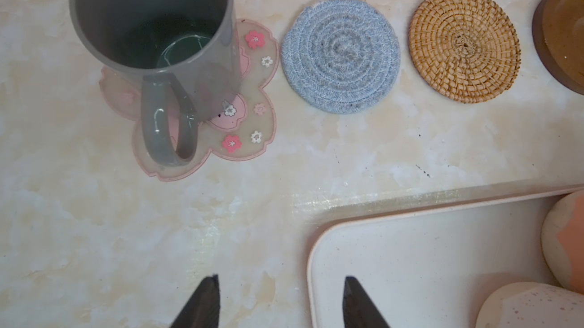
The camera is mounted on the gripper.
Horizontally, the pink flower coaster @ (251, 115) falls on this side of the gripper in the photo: left
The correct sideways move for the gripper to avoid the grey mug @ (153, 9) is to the right.
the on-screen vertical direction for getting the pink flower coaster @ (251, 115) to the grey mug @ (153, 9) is up
